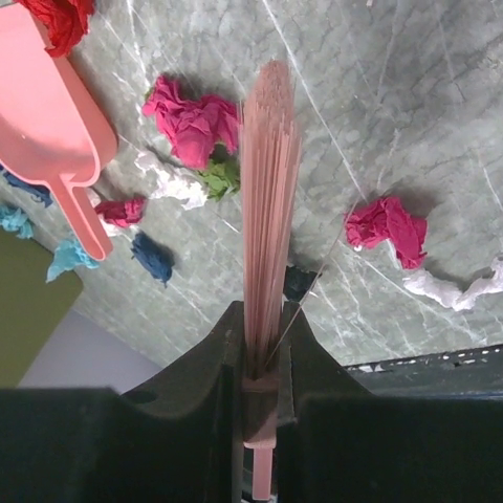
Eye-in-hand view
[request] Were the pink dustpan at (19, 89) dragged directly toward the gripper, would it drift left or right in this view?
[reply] Right
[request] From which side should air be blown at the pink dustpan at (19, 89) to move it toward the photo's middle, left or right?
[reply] Left
